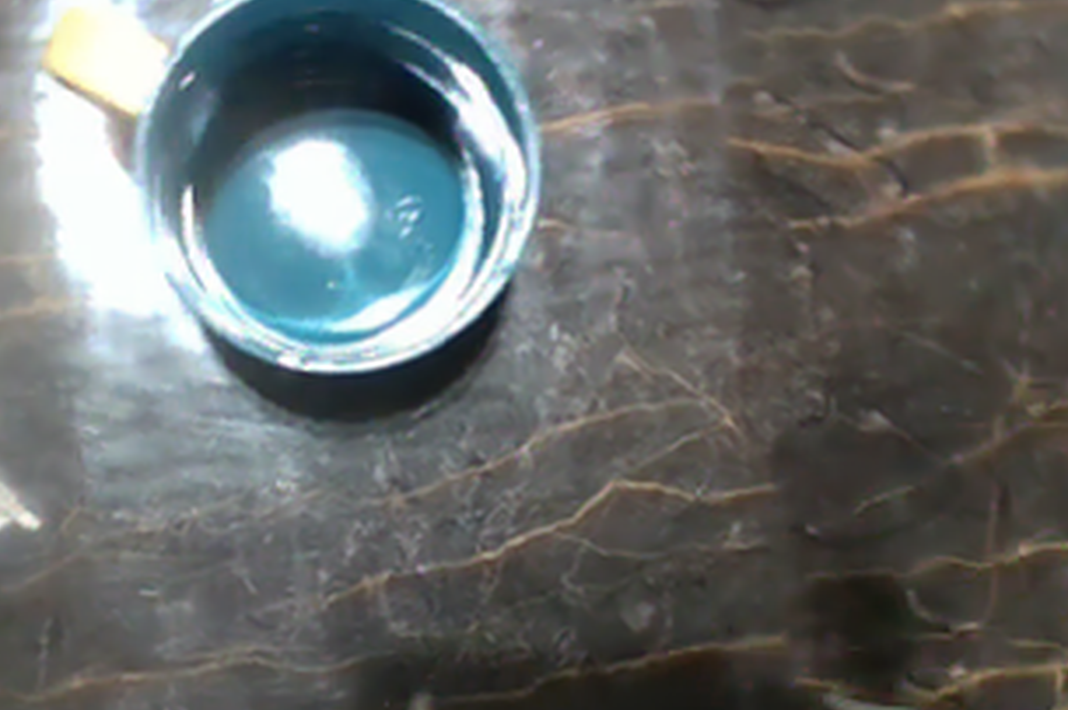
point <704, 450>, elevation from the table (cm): 0.0
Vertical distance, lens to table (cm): 42.4
